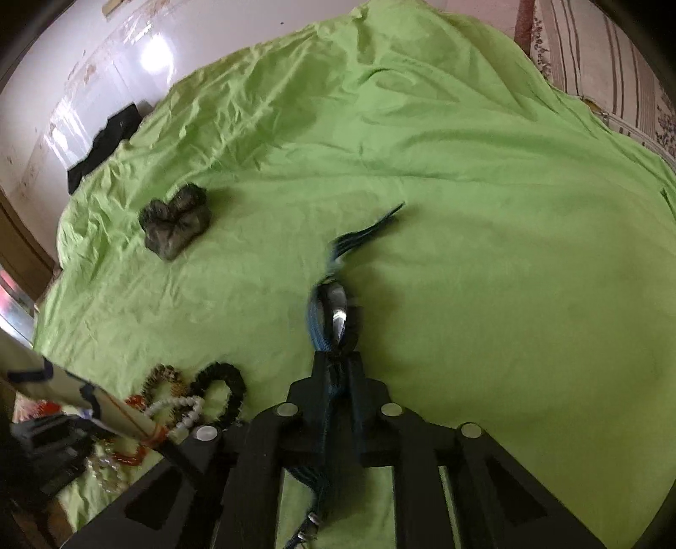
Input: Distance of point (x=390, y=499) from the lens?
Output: 7.9 cm
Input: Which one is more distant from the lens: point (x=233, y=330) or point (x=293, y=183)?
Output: Point (x=293, y=183)
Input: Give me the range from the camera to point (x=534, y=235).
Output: 12.1 cm
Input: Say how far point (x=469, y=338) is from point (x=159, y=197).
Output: 43.9 cm
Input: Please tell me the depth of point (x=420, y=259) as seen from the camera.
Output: 14.6 cm
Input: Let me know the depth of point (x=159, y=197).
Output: 32.5 cm
